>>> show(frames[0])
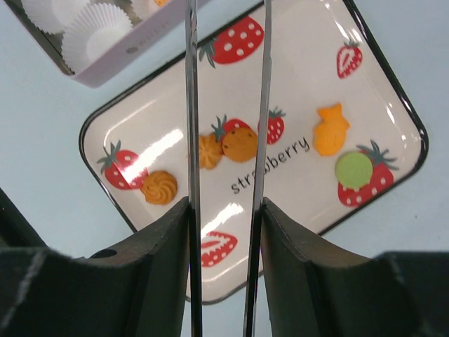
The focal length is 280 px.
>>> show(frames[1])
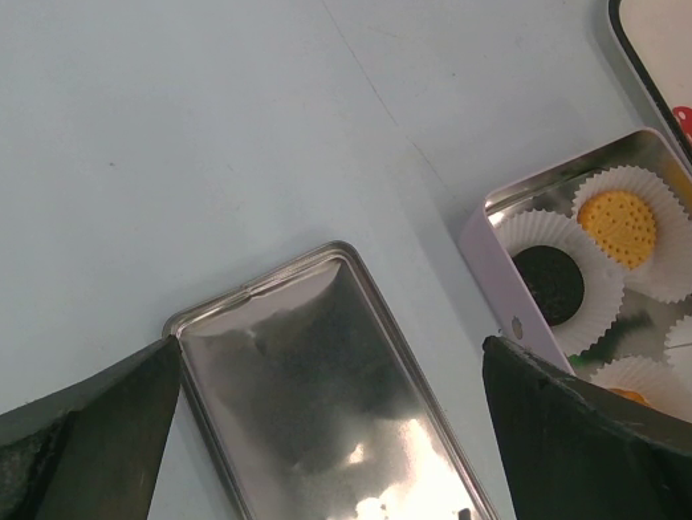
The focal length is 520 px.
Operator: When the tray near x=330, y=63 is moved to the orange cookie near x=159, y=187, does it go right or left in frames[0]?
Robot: Left
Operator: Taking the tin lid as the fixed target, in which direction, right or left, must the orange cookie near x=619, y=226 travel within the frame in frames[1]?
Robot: Left
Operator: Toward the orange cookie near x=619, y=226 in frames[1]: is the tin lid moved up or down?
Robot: Up
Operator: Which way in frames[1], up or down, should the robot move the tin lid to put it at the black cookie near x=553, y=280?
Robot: Up
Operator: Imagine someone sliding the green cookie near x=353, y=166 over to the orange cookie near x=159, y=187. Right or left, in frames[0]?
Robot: Left
